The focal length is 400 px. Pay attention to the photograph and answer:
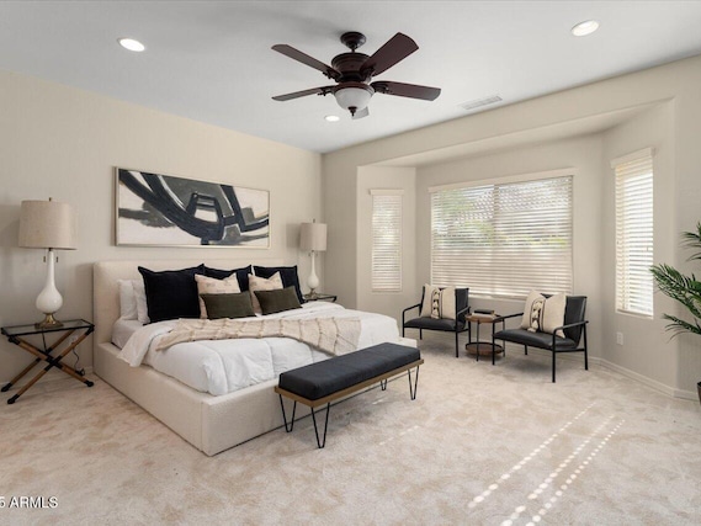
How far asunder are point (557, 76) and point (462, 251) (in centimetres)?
249

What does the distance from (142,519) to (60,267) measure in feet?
9.69

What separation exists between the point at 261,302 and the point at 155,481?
2.26 metres

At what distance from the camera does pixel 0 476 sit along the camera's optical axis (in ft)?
7.72

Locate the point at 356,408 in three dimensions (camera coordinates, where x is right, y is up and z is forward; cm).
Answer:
(6, -119, 326)

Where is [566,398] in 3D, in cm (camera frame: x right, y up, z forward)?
(191, -120, 343)

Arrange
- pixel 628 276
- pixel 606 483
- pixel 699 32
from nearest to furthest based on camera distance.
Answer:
pixel 606 483, pixel 699 32, pixel 628 276

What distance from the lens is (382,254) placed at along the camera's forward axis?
5.99 m

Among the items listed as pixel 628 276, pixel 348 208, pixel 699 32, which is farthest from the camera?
pixel 348 208

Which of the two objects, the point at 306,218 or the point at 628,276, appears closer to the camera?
the point at 628,276

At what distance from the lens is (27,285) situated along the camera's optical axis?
380 centimetres

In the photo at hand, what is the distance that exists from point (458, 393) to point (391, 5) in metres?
3.14

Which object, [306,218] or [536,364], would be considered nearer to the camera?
[536,364]

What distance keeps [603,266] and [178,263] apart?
15.9ft

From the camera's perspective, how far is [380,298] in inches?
235

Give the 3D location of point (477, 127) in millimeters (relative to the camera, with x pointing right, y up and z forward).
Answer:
(1488, 1581, 4585)

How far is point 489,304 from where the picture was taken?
206 inches

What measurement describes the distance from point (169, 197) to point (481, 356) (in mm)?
4132

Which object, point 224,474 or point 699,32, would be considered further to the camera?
point 699,32

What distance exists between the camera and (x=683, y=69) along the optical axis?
10.7 feet

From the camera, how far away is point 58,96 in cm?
392

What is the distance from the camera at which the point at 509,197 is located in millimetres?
5068

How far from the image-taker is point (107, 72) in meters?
3.63
